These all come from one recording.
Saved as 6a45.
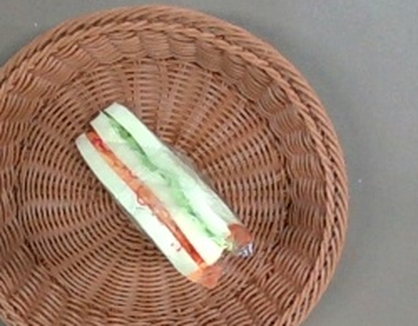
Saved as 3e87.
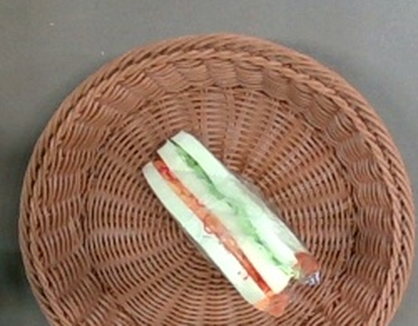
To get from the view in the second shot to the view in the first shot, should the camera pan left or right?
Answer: Right.
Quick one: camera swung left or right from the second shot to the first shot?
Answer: Right.
